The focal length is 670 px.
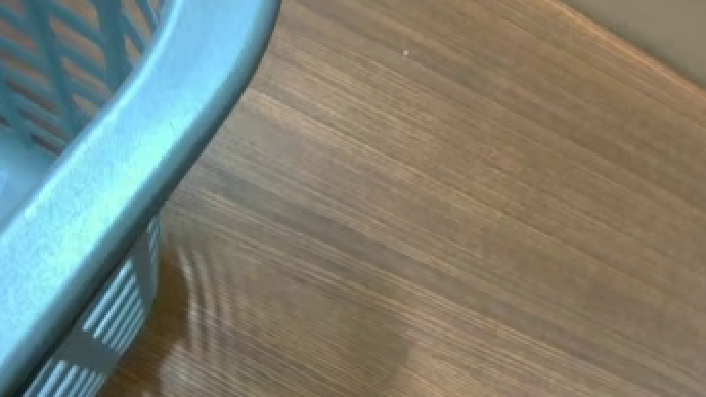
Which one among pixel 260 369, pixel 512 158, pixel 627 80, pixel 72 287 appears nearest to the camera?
pixel 72 287

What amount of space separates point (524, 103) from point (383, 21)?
0.112 meters

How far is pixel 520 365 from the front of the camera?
0.390m

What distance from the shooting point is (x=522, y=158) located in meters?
0.439

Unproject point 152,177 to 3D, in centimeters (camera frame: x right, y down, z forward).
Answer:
(-3.0, -0.3, 10.6)

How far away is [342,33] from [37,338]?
376 mm

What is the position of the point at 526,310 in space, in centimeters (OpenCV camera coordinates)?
(10.8, 6.9, 40.3)

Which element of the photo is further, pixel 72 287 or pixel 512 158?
pixel 512 158

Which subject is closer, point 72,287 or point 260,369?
point 72,287

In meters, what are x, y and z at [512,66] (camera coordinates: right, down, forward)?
(0.113, -0.093, 0.461)

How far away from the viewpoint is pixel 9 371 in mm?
97

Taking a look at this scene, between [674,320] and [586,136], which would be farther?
[586,136]

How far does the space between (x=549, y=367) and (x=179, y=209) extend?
0.782 ft

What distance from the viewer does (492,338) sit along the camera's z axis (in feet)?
1.293

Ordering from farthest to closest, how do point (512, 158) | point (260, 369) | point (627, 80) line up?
1. point (627, 80)
2. point (512, 158)
3. point (260, 369)

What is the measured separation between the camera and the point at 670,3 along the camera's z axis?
0.439 m

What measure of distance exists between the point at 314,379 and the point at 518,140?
0.675 feet

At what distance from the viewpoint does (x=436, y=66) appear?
45.2 cm

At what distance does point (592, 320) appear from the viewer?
406 millimetres

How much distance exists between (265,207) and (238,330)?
0.240 ft

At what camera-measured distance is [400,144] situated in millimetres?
429

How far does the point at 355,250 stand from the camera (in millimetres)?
401

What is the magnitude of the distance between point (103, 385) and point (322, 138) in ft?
0.606
